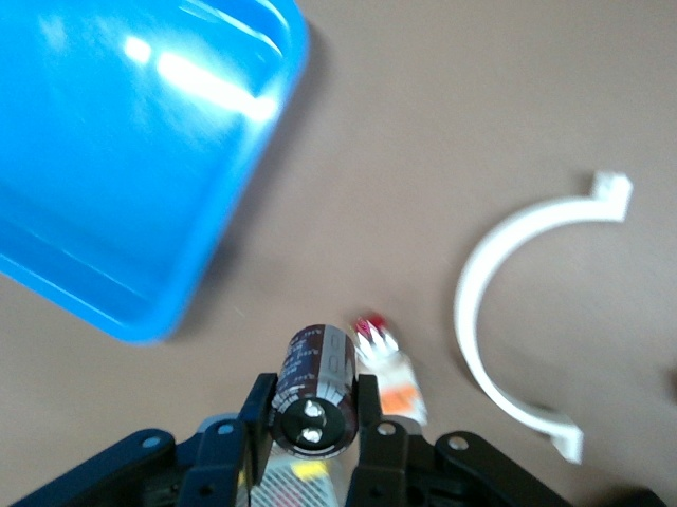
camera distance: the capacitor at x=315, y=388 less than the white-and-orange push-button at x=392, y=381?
Yes
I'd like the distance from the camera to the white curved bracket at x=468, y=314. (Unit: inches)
10.9in
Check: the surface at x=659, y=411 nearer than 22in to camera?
Yes
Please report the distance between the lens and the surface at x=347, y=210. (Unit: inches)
11.6in
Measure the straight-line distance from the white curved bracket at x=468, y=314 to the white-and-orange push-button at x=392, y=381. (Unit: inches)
2.7in
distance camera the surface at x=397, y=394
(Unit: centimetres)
28.2cm
